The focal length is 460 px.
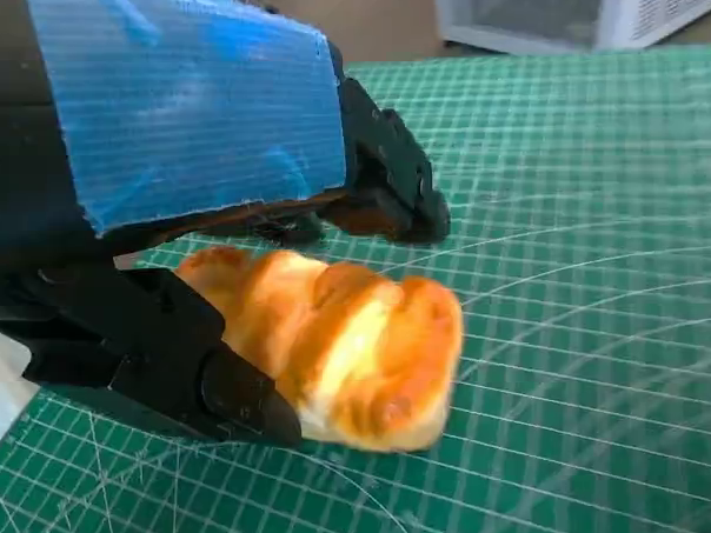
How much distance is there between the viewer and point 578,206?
20.1cm

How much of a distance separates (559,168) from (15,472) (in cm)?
26.4

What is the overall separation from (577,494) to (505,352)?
49 mm

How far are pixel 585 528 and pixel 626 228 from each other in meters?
0.116

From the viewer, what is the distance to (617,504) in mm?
130

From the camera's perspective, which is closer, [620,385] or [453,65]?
[620,385]

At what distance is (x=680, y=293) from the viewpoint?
165mm

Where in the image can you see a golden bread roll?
(345, 347)

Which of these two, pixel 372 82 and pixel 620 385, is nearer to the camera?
pixel 620 385

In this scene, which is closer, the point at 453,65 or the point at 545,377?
the point at 545,377

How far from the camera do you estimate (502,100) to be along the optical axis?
0.851 ft

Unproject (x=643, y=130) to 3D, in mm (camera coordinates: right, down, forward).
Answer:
(137, -65, 221)

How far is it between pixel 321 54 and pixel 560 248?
14.6cm

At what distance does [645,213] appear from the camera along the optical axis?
0.625 feet

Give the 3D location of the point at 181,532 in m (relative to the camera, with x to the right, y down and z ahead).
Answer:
(-0.057, 0.088, 0.149)

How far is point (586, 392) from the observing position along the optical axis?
0.495 feet

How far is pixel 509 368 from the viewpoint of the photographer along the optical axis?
0.162m

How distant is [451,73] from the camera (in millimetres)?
288
